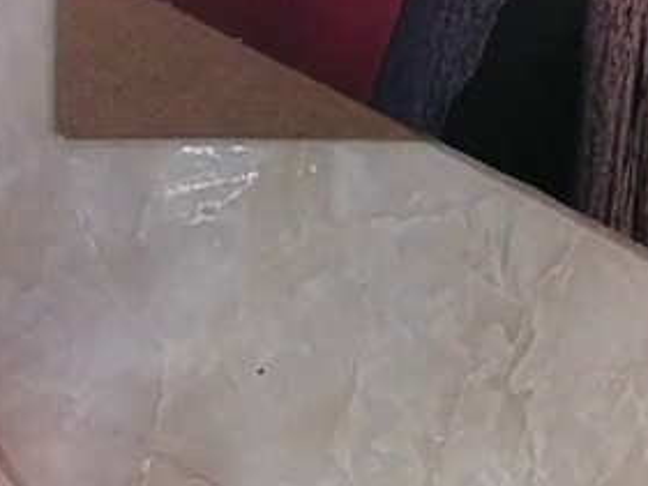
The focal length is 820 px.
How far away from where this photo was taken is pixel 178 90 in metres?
0.238

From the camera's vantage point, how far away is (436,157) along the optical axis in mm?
275

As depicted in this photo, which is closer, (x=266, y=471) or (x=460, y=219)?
(x=266, y=471)

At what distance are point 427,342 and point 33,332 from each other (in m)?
0.121

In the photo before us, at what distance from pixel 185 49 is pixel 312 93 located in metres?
0.043

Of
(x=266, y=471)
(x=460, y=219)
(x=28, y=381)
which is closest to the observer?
(x=28, y=381)

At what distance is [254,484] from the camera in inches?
8.73

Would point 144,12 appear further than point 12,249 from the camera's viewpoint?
Yes

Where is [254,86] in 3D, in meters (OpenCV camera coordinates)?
(-0.022, -0.048, 0.250)

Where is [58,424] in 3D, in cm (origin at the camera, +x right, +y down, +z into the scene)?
(-7.1, 4.7, 20.4)

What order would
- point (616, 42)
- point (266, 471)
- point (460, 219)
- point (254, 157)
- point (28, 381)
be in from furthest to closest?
point (616, 42) > point (460, 219) > point (254, 157) > point (266, 471) > point (28, 381)

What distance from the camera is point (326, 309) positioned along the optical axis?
0.802ft

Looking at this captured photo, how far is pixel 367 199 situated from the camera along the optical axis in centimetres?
25.9

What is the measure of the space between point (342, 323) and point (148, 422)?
0.218ft

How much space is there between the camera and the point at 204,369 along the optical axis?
0.736 feet

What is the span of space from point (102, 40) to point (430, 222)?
0.120 metres

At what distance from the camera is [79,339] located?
0.212 meters

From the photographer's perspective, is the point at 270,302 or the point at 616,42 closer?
the point at 270,302

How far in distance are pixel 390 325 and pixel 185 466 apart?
7.8cm

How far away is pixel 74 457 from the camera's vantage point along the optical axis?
0.203m

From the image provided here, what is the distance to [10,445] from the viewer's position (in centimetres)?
19.7

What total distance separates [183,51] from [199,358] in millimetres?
91

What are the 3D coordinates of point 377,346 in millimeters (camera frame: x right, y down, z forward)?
(16, 32, 248)
